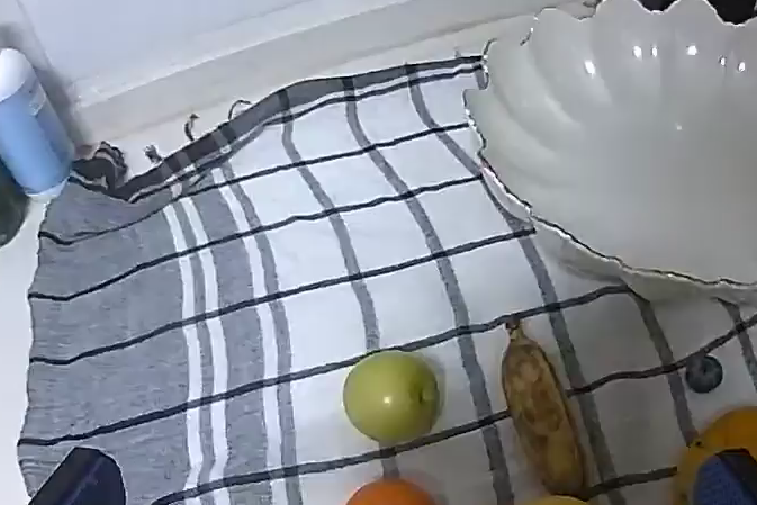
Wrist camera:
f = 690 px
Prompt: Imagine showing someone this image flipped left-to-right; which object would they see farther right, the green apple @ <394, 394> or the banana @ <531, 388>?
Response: The green apple

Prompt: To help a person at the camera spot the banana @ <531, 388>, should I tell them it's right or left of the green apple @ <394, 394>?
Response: Right

